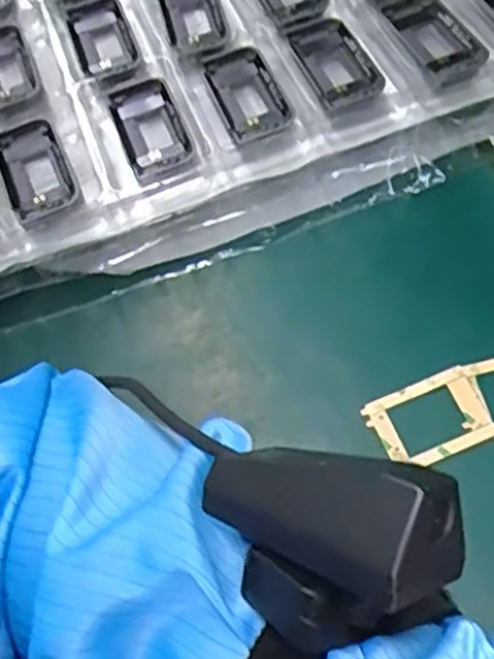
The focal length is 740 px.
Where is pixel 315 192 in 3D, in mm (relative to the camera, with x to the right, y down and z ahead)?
(39, -79, 420)

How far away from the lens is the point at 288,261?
1.370 ft

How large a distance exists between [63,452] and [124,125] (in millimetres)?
232

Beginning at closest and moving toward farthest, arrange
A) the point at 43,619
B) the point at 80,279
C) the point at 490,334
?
the point at 43,619
the point at 490,334
the point at 80,279

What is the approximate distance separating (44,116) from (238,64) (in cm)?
11.8

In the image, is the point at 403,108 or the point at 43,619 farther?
the point at 403,108

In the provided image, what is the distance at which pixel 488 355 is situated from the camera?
37.1 centimetres

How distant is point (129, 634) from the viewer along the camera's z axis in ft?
0.693

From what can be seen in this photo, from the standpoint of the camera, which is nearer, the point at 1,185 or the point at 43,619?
the point at 43,619

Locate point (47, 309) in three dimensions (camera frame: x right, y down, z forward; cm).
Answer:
(-11.0, -1.1, 41.9)

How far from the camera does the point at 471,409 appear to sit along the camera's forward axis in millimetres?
354

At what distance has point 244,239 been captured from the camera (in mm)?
423

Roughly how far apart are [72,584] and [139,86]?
0.311m

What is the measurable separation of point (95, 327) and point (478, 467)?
22.9 centimetres

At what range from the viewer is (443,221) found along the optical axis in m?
0.413

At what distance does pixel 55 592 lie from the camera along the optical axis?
214 mm

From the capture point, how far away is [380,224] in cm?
41.9

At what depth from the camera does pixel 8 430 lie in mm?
259

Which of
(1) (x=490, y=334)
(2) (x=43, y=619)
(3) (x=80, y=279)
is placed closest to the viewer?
(2) (x=43, y=619)

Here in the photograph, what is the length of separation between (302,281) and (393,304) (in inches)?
2.07

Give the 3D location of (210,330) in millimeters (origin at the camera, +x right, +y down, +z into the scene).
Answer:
(-19, 0, 403)

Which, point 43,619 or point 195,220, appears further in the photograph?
point 195,220

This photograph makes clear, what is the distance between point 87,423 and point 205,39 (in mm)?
285
